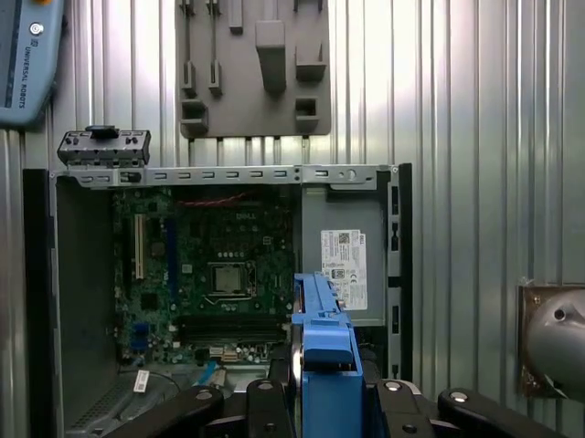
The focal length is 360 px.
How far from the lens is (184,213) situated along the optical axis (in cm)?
48.5

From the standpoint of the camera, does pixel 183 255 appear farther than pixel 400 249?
Yes

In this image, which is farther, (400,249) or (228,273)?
(228,273)

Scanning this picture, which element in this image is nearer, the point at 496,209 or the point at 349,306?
the point at 349,306

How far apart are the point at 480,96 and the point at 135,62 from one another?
48.4cm

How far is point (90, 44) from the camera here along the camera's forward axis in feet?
1.632

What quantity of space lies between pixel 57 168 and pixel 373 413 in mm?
543

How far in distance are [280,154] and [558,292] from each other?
43.1 cm

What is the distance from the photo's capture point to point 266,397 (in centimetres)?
10.5

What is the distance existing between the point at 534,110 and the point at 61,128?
0.663 m

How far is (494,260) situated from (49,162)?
638mm

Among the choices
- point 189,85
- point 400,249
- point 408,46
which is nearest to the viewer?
point 400,249

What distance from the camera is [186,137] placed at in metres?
0.500

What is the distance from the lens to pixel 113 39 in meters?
0.498

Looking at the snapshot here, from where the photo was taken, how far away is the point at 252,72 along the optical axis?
493 millimetres

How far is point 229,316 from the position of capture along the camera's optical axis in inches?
19.09

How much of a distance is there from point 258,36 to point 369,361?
328 millimetres

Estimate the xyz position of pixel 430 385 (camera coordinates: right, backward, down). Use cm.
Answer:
(19.5, -50.6, 22.9)

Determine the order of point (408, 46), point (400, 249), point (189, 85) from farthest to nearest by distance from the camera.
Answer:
point (408, 46) → point (189, 85) → point (400, 249)

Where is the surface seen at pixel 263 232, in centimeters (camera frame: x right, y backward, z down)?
(-3.8, -48.5, 1.2)

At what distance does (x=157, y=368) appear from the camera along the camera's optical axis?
48.8cm

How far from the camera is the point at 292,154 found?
50.2 cm

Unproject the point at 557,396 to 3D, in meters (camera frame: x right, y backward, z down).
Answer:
(0.373, -0.503, 0.244)
